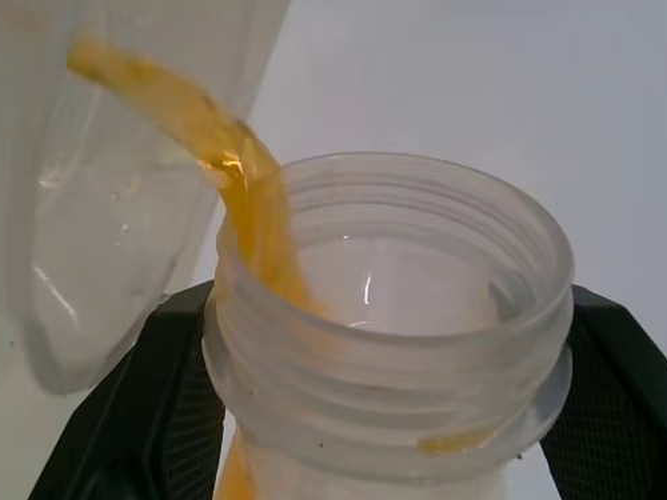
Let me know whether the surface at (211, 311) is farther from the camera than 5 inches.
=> no
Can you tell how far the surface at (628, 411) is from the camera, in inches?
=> 2.6
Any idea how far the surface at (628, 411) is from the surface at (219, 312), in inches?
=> 2.2
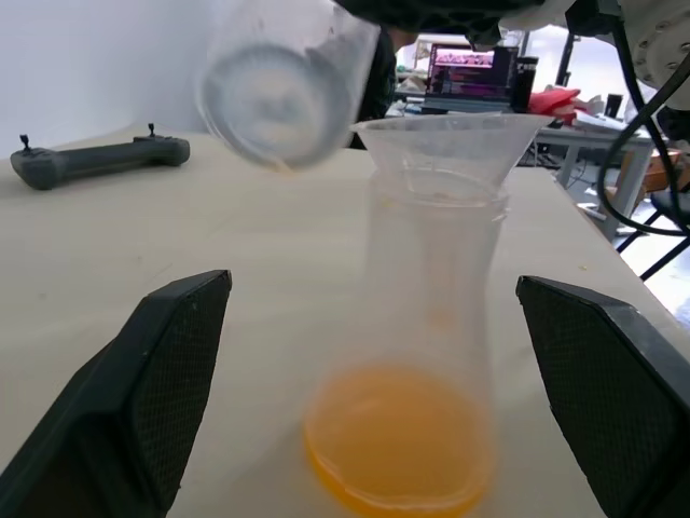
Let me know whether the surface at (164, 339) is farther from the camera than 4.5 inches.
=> no
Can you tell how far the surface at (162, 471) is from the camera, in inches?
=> 2.6
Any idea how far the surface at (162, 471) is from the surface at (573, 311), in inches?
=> 3.0
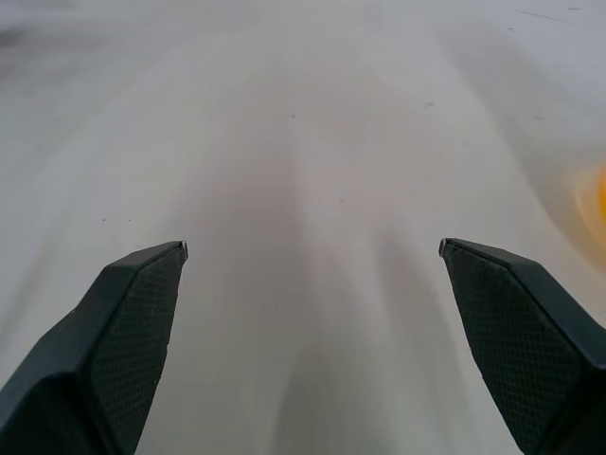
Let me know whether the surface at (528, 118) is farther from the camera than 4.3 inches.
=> yes
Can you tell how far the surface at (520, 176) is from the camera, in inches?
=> 6.9
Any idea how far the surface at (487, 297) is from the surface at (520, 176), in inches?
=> 4.9
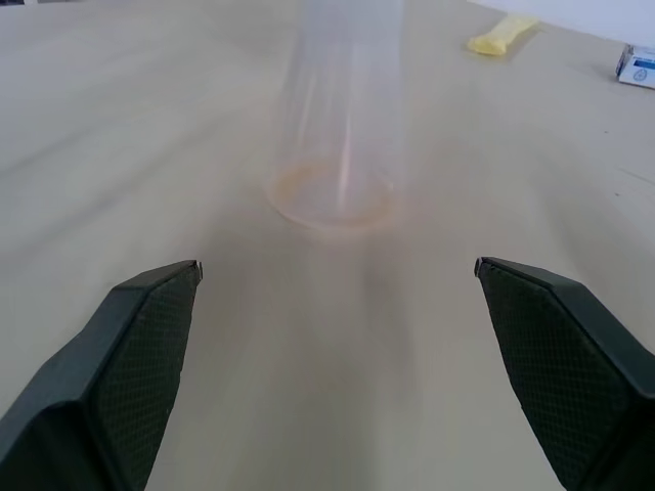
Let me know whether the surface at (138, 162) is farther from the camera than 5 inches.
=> yes
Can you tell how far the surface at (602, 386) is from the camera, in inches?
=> 2.4
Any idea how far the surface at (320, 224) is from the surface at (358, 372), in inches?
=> 3.7
